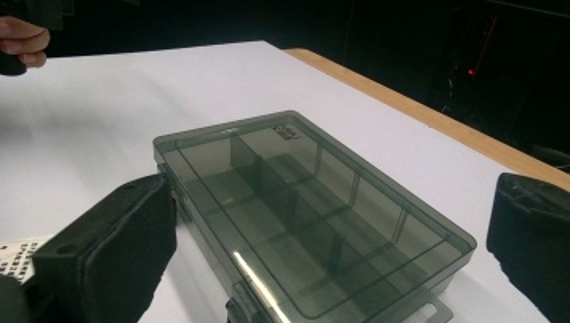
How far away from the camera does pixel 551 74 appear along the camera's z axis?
1.485m

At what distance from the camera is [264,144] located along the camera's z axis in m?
0.324

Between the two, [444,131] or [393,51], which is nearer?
[444,131]

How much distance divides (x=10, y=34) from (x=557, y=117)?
1.936 m

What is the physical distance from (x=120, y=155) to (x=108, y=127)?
0.198 ft

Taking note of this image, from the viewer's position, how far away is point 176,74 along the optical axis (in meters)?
0.505

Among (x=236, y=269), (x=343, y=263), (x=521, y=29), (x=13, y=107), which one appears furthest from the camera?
(x=521, y=29)

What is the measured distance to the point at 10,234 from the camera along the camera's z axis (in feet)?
0.784

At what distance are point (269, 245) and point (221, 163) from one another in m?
0.098

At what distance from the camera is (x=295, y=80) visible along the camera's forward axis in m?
0.526

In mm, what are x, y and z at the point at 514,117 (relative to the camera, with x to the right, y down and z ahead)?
(1080, -207, 1585)

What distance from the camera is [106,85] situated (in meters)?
0.452

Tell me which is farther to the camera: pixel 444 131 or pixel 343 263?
pixel 444 131

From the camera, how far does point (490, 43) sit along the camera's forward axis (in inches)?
65.44

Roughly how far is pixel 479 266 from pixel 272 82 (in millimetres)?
365

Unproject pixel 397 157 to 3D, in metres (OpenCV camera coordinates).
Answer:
(0.120, -0.004, 0.366)

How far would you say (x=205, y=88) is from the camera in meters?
0.473

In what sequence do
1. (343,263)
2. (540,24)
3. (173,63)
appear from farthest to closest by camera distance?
(540,24) > (173,63) > (343,263)

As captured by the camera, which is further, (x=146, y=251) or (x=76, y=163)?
(x=76, y=163)

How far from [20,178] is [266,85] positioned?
0.309 meters

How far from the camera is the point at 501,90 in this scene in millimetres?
1632

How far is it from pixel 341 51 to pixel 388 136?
139.0 centimetres

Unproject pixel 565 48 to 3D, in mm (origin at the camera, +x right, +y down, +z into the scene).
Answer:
(1188, -478, 1417)
